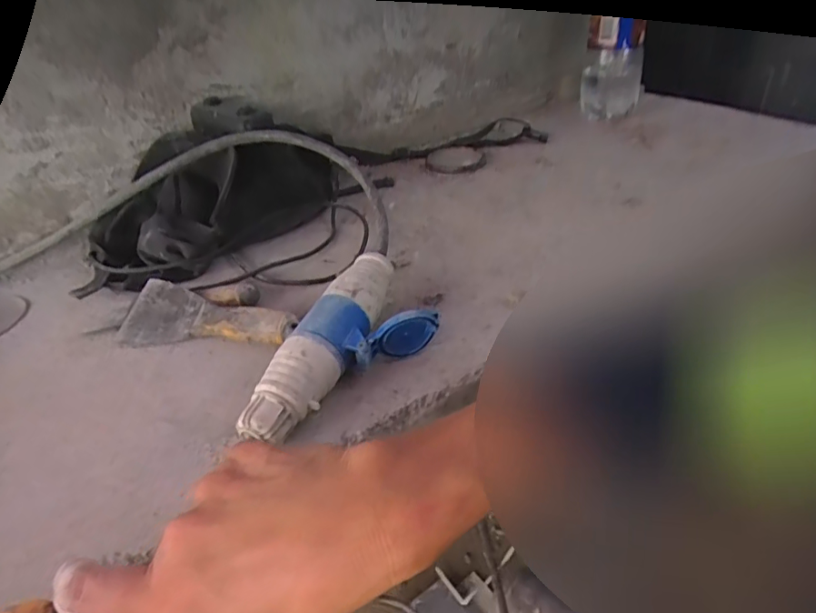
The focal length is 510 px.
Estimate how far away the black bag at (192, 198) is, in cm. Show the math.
Endpoints: (71, 293), (331, 164)
True size: about 33.5 cm
Apparent size = sqrt((331 - 71)^2 + (293 - 164)^2) = 290 px
Depth = focal length * true size / apparent size = 510 * 33.5 / 290 = 58.9 cm
